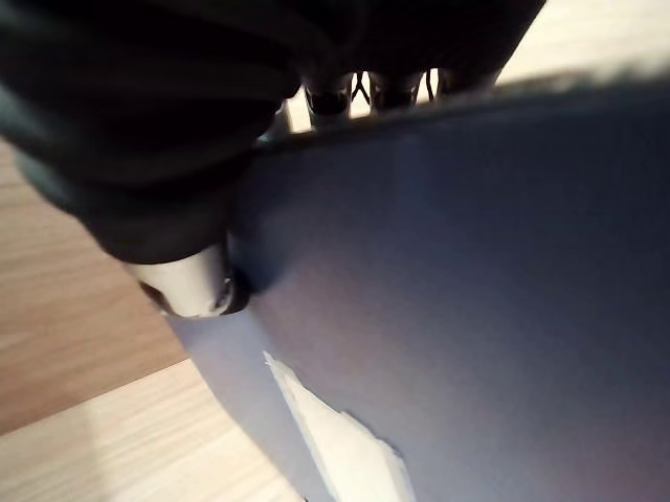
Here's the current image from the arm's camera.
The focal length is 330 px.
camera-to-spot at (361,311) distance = 7.4 centimetres
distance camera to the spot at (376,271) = 6.5 centimetres
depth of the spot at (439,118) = 4.3 centimetres
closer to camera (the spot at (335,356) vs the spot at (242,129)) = The spot at (242,129)
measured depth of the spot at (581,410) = 5.0 centimetres
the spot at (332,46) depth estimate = 5.9 centimetres
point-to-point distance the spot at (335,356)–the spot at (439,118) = 6.8 centimetres
